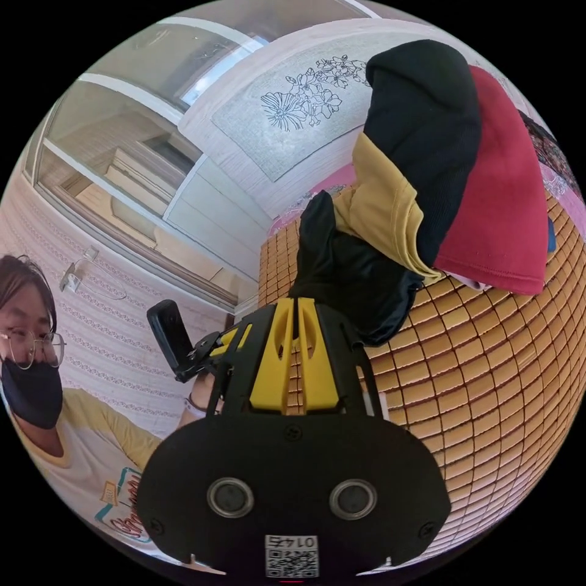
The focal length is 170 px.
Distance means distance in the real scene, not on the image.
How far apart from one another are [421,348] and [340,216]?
312 mm

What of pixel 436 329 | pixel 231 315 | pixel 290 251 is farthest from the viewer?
pixel 231 315

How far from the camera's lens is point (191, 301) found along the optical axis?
1.571 metres

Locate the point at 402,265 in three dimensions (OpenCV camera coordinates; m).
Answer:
(0.152, -0.046, 0.211)

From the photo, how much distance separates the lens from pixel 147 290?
1.225 m

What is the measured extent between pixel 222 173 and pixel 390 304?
104.6 centimetres

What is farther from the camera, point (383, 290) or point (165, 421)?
point (165, 421)

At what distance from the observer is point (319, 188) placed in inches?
25.79

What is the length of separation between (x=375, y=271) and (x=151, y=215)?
1.391 m

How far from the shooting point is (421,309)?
0.792 feet

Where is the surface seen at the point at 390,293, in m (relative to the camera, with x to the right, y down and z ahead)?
(0.138, -0.007, 0.225)

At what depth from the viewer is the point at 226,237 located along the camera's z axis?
115.4 cm

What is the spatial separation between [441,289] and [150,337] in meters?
1.751

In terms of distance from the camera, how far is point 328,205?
346mm

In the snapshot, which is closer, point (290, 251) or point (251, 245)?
point (290, 251)

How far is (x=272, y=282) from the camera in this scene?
547 millimetres

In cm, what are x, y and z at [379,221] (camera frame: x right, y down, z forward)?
(11.5, -10.5, 20.3)

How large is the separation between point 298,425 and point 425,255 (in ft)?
0.767

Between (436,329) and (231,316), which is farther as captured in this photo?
(231,316)

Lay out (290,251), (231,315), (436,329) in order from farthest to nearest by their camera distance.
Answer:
1. (231,315)
2. (290,251)
3. (436,329)

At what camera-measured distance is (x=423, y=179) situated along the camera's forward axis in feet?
0.450

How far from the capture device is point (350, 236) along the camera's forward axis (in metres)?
0.315

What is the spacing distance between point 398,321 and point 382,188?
7.69 inches
